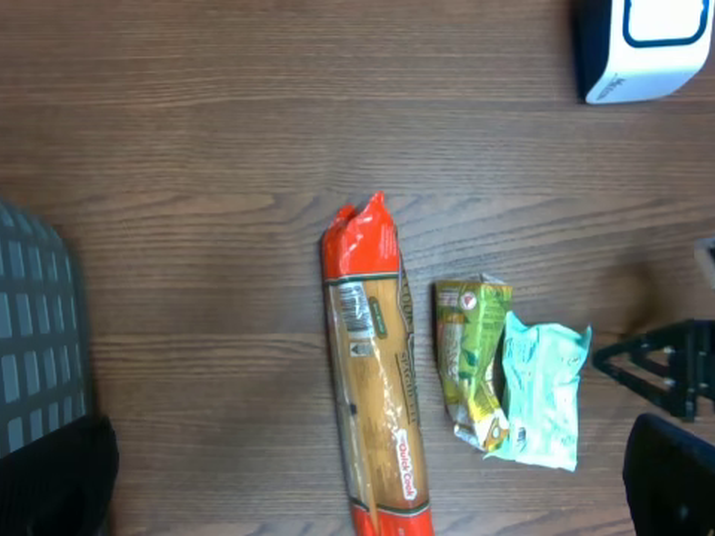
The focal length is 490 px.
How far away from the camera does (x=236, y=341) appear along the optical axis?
42.1 centimetres

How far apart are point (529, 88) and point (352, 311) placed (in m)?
0.27

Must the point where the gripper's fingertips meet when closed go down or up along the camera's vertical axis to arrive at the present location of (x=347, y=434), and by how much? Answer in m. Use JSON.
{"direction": "down", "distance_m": 0.101}

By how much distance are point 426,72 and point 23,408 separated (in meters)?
0.41

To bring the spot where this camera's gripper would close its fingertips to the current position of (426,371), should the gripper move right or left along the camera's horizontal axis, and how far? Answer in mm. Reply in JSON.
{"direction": "right", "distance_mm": 61}

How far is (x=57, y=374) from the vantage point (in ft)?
1.08

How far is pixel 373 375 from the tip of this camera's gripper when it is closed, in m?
0.28

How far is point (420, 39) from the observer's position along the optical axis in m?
0.45

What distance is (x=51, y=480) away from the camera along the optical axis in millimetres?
77

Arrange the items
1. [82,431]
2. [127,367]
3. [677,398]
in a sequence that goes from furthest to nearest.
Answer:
[127,367] > [677,398] > [82,431]

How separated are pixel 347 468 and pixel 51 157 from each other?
0.37 meters

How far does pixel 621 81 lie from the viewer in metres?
0.41

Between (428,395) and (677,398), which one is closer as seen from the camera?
(677,398)

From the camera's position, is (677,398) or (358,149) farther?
(358,149)

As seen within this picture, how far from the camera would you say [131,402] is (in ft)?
1.35

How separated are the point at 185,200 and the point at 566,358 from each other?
35.8 cm

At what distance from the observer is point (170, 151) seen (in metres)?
0.43

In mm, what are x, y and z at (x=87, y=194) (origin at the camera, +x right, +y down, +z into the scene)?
(-236, -64, 424)

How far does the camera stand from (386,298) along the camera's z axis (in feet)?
1.25

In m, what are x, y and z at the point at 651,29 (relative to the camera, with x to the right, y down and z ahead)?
(0.242, -0.197, 0.391)

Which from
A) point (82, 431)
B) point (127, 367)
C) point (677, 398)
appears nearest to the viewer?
point (82, 431)

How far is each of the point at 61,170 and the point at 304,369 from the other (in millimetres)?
275

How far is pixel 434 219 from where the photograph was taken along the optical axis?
43.9cm

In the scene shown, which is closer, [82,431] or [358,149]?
[82,431]

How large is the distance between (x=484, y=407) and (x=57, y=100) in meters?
0.45

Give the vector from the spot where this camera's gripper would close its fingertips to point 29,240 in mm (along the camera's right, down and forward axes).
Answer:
(-216, -52, 223)

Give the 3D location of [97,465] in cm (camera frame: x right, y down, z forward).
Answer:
(-4.8, 3.7, 9.0)
